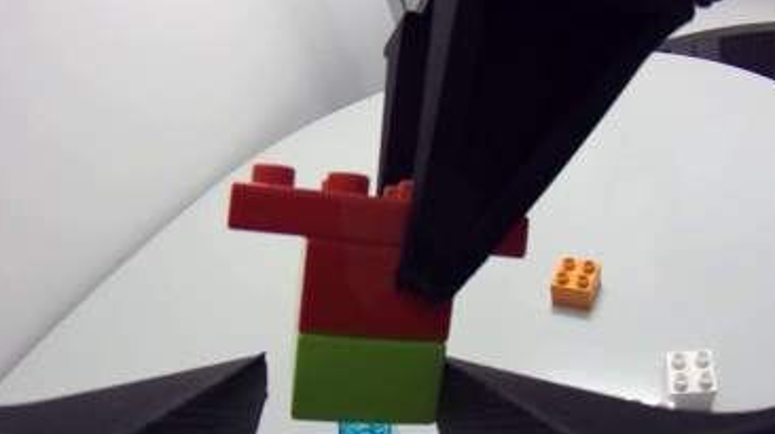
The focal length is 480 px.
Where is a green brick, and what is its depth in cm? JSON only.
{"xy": [369, 380], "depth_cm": 9.6}
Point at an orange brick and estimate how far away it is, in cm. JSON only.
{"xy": [574, 278], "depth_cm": 31.7}
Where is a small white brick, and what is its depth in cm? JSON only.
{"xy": [689, 363], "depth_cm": 22.2}
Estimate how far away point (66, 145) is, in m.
0.605
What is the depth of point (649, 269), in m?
0.315
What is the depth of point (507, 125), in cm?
8.6
